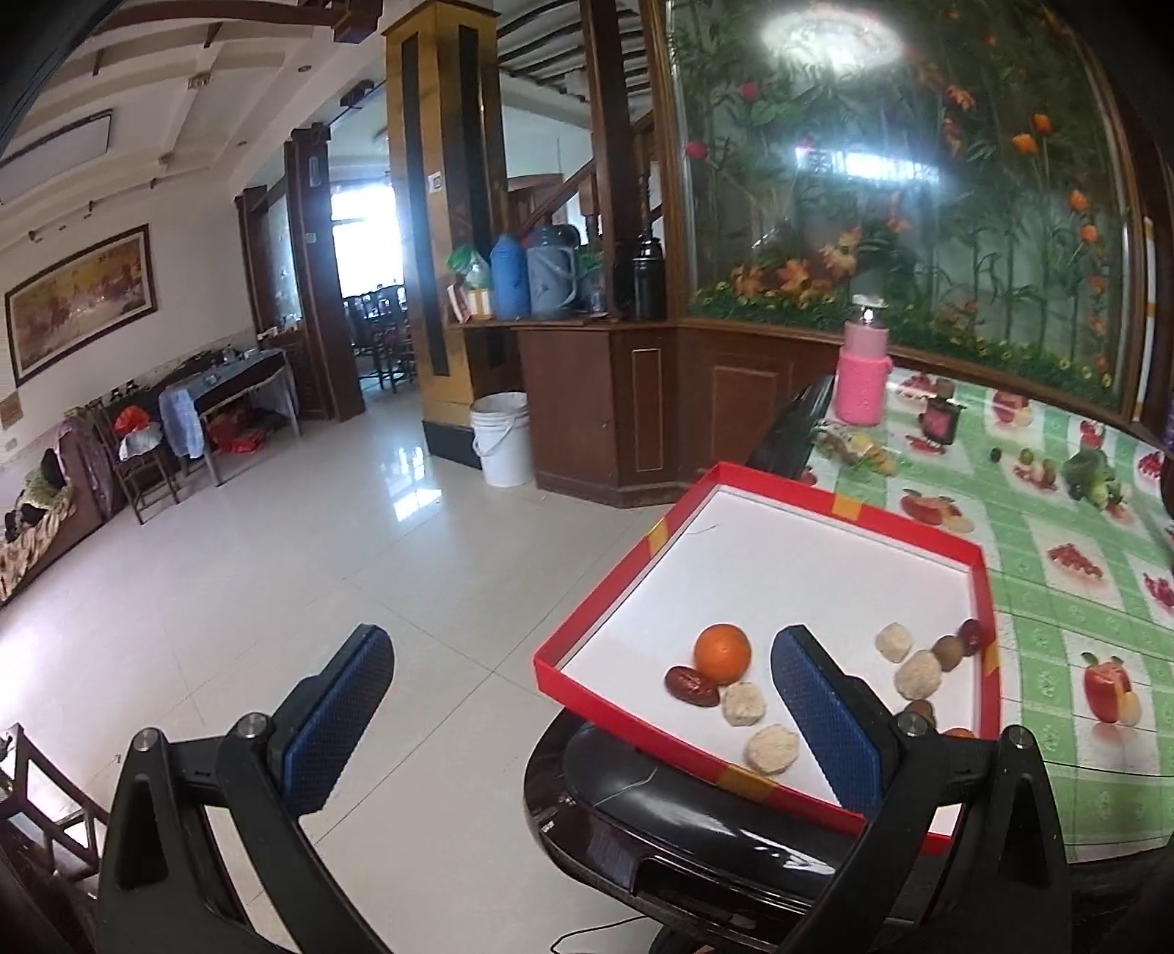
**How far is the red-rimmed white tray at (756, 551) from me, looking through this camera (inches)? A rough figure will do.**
13 in.

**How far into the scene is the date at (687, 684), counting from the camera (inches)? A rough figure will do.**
9 in.

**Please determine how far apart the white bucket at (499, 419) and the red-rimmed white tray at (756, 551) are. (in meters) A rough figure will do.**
1.70 m.

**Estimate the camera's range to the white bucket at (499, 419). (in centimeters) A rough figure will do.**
192 cm.

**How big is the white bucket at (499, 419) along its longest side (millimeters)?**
431 mm.

